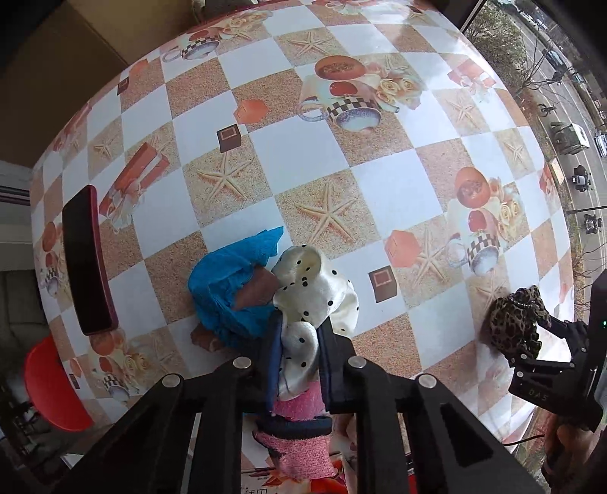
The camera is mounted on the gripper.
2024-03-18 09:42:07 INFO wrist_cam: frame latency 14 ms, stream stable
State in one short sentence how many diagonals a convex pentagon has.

A convex pentagon has five diagonals.

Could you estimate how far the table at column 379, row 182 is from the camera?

17 cm

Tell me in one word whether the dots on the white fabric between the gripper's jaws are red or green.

Black

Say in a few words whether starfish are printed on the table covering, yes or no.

Yes, they are.

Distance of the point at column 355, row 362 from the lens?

8 cm

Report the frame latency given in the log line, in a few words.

14 ms

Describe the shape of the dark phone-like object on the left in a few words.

Rectangle with rounded corners

